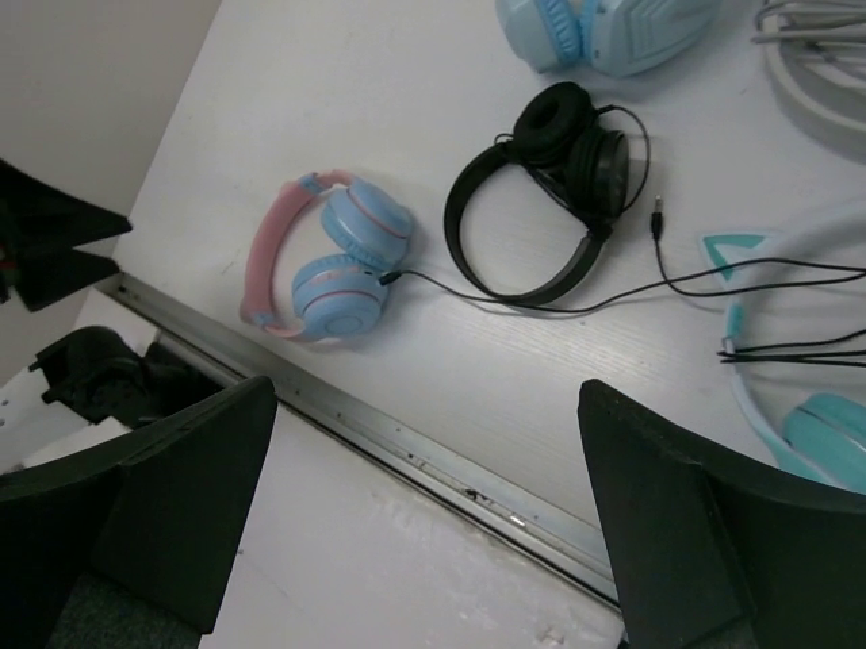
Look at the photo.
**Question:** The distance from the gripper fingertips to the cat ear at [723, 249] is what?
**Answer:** Roughly 11.4 inches.

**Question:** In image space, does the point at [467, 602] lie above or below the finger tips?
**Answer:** Below.

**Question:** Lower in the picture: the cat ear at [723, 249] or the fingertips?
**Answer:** The fingertips.

